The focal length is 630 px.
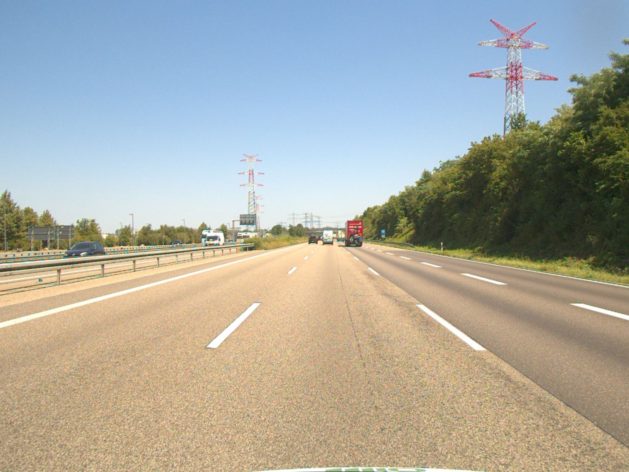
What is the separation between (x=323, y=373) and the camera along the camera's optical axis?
7.39 metres

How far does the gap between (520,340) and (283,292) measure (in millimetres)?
9354

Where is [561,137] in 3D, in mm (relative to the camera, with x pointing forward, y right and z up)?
(37987, 15055, 5704)

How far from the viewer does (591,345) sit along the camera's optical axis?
908 centimetres

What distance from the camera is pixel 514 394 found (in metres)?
6.37

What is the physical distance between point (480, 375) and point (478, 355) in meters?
1.21

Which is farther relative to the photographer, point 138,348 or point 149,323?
point 149,323

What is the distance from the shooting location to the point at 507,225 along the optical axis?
49142 millimetres

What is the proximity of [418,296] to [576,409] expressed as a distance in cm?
1113

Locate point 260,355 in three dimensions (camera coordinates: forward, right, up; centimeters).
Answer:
(849, -72, -151)

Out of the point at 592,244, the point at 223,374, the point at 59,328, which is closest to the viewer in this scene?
the point at 223,374

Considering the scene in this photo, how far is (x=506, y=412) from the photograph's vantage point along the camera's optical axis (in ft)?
18.7

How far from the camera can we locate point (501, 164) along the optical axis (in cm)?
5743

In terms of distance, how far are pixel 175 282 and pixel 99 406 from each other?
53.0ft

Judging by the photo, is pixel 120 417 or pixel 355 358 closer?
pixel 120 417

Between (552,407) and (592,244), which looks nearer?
(552,407)

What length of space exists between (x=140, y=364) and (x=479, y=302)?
9672 mm

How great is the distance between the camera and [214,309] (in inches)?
542

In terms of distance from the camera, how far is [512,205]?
165 ft

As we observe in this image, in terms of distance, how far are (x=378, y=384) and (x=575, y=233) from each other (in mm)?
34218

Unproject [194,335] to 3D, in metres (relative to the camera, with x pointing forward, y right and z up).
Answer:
(10.13, -1.89, -1.50)

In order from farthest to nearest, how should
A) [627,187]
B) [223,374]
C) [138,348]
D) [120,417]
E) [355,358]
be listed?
[627,187] > [138,348] > [355,358] > [223,374] > [120,417]

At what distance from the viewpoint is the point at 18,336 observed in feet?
33.3
